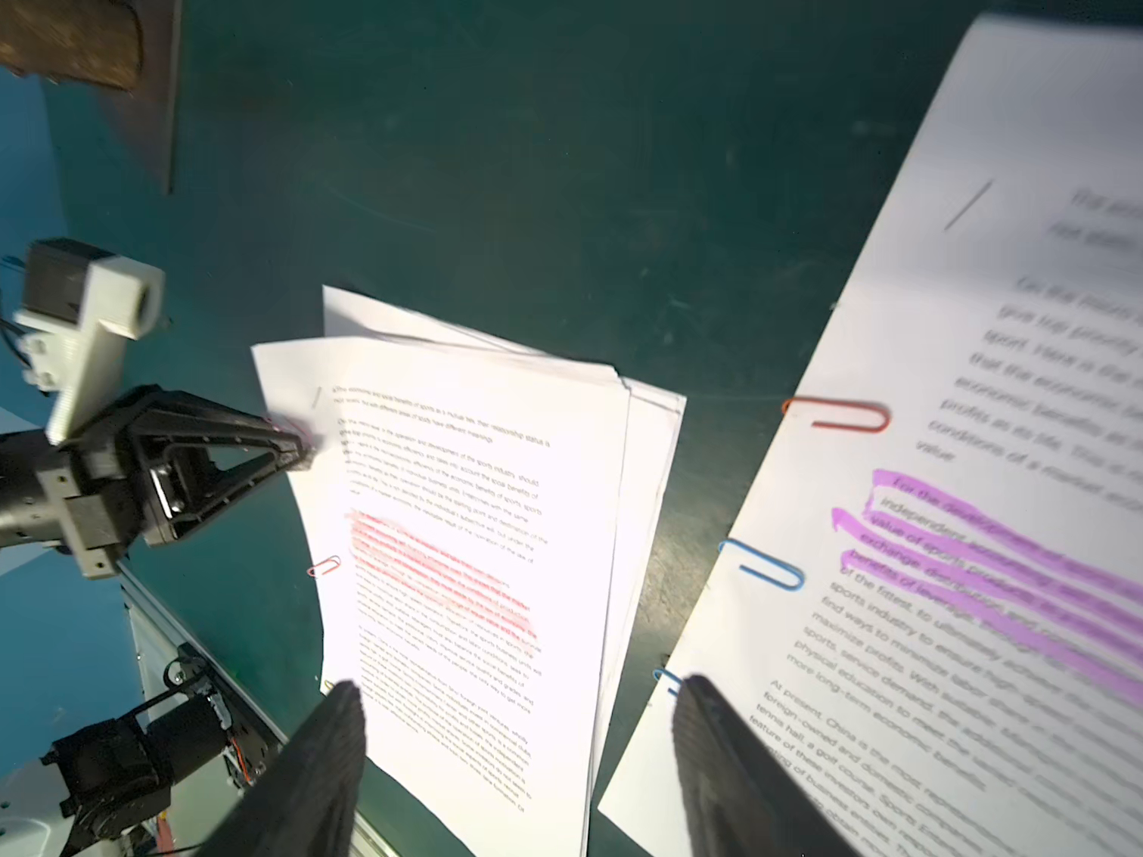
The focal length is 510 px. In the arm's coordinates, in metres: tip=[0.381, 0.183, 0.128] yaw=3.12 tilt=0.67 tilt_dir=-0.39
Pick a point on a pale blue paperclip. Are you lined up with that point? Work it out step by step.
Pale blue paperclip: at (737, 543)
Where the gripper would land if it went straight down: (707, 506)
Error right in the image ≈ 0.013 m
Error up in the image ≈ -0.009 m
Image right, in the arm's axes = (cos(yaw), sin(yaw)) = (cos(3.12), sin(3.12)) = (-1.000, 0.022)
Image up, in the arm's axes = (-sin(yaw), cos(yaw)) = (-0.022, -1.000)
Move = error right × image right + error up × image up = 0.013 × (-1.000, 0.022) + (-0.009) × (-0.022, -1.000) = (-0.013, 0.009) m
New position = tip + move = (0.381, 0.183) + (-0.013, 0.009) = (0.368, 0.192) m
Distance to move = √((-0.013)² + 0.009²) = 0.016 m
Lined up (within 0.02 m)? 0.016 < 0.02, so yes
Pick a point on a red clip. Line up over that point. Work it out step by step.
Red clip: at (853, 405)
Where the gripper would land if it went straight down: (707, 506)
Error right in the image ≈ 0.040 m
Error up in the image ≈ 0.042 m
Image right, in the arm's axes = (cos(yaw), sin(yaw)) = (cos(3.12), sin(3.12)) = (-1.000, 0.022)
Image up, in the arm's axes = (-sin(yaw), cos(yaw)) = (-0.022, -1.000)
Move = error right × image right + error up × image up = 0.040 × (-1.000, 0.022) + 0.042 × (-0.022, -1.000) = (-0.041, -0.041) m
New position = tip + move = (0.381, 0.183) + (-0.041, -0.041) = (0.340, 0.142) m
Distance to move = √((-0.041)² + (-0.041)²) = 0.058 m
Lined up before the move (within 0.02 m)? 0.058 ≥ 0.02, so no
